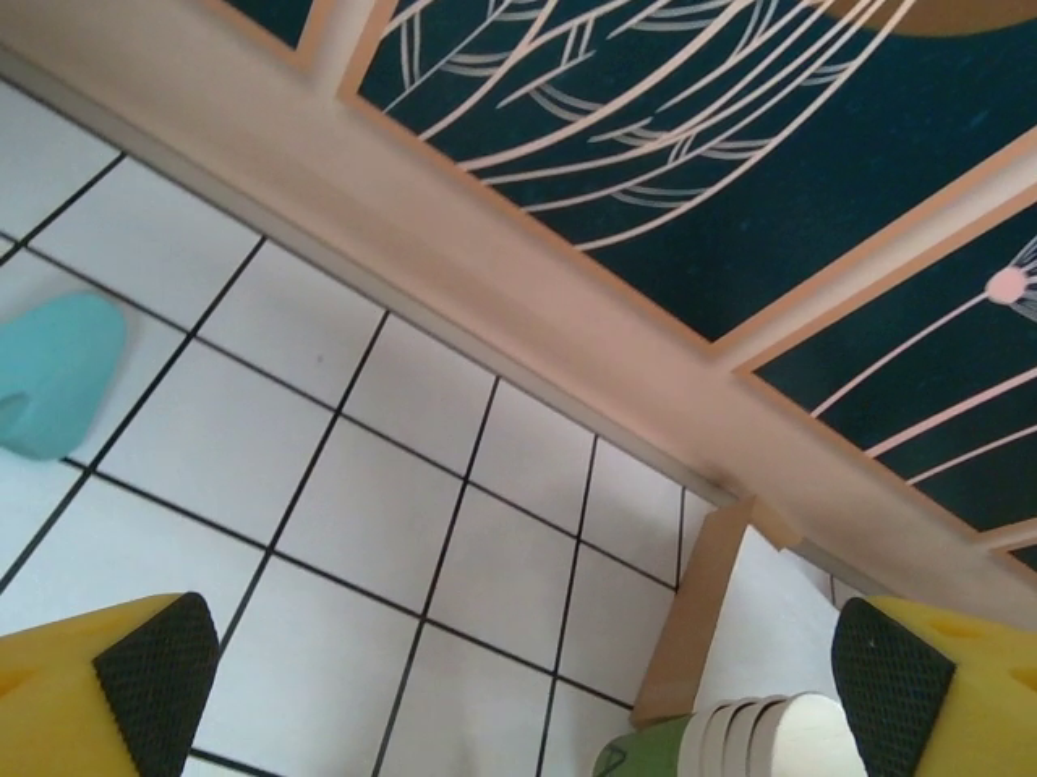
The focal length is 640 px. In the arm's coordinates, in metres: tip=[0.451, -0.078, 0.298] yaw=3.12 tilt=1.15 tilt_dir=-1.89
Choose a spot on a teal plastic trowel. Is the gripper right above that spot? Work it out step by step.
Teal plastic trowel: pixel (59, 348)
Spot straight below the gripper: (172, 758)
Offset right in the image ≈ -0.109 m
Offset up in the image ≈ 0.179 m
Image right, in the arm's axes = (cos(yaw), sin(yaw)) = (cos(3.12), sin(3.12)) = (-1.000, 0.022)
Image up, in the arm's axes = (-sin(yaw), cos(yaw)) = (-0.022, -1.000)
Move = offset right × image right + offset up × image up = -0.109 × (-1.000, 0.022) + 0.179 × (-0.022, -1.000) = (0.105, -0.181) m
Goal = tip + move = (0.451, -0.078) + (0.105, -0.181) = (0.556, -0.259) m
Distance to move = √(0.105² + (-0.181)²) = 0.209 m
Lined up (within 0.02 m)? 0.209 ≥ 0.02, so no
